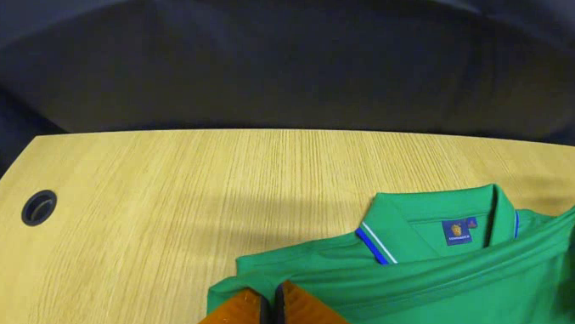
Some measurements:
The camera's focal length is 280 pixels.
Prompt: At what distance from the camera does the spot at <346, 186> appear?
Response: 23.8 cm

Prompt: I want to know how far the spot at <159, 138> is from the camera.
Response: 28.4 cm

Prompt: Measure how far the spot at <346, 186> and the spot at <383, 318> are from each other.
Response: 13.2 cm

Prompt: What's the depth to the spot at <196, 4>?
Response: 17.7 cm

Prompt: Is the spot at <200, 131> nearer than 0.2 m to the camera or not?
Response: no

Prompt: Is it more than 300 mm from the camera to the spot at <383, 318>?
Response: no

